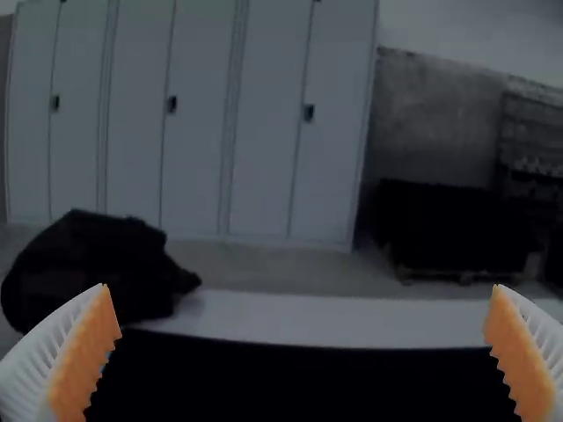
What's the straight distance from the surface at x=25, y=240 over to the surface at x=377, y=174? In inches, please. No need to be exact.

approximately 121in

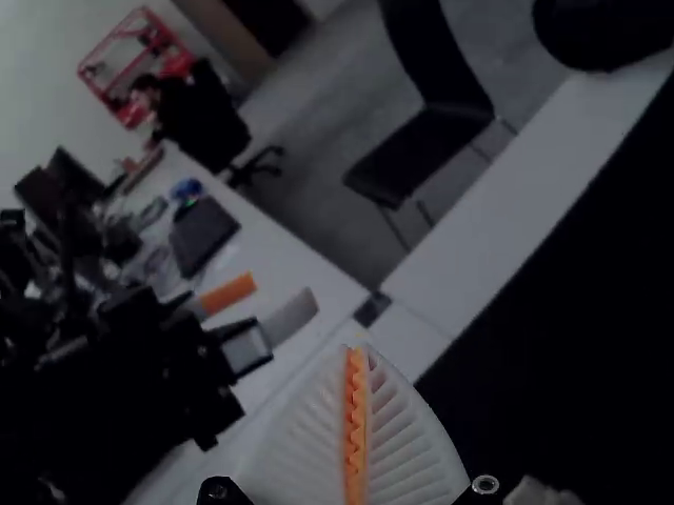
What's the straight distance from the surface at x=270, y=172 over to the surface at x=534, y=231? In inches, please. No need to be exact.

approximately 141in

